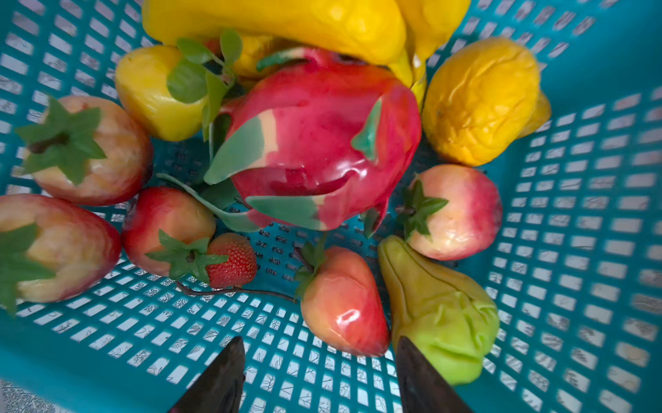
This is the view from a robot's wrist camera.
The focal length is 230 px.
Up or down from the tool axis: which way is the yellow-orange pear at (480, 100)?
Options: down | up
up
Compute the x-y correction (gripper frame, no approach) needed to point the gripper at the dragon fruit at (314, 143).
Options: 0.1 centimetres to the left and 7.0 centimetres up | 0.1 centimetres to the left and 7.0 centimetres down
0.1 centimetres to the left and 7.0 centimetres up
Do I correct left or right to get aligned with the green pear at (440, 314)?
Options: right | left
right
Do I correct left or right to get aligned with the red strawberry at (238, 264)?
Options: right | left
left
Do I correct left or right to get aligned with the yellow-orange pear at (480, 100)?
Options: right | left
right
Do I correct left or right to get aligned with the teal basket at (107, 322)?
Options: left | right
left
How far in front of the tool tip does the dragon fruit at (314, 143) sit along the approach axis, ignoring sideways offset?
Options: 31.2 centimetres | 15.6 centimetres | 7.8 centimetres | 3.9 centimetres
3.9 centimetres
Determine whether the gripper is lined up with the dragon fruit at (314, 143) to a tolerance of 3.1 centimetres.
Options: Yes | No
No
